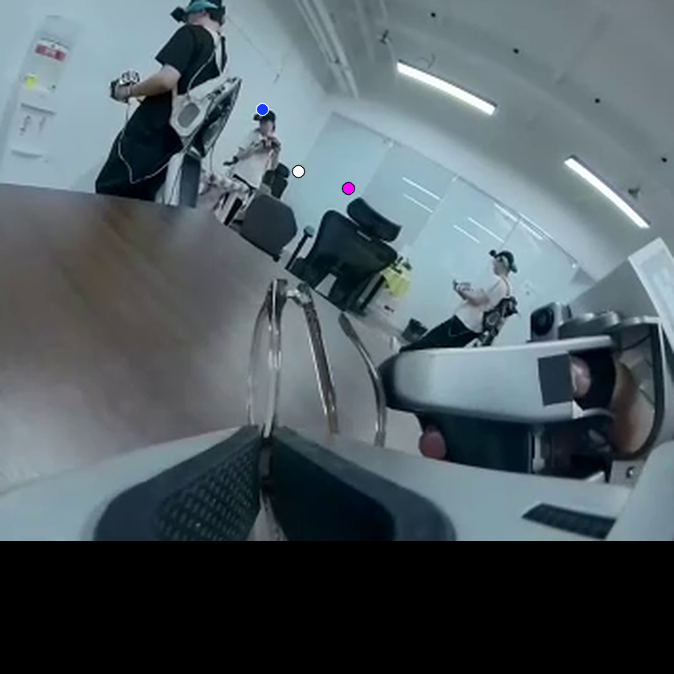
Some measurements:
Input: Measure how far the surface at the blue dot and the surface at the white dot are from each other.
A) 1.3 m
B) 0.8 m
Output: A
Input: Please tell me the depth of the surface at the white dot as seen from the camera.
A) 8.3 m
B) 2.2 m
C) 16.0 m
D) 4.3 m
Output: D
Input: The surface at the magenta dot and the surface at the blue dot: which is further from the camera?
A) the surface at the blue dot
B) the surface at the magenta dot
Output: B
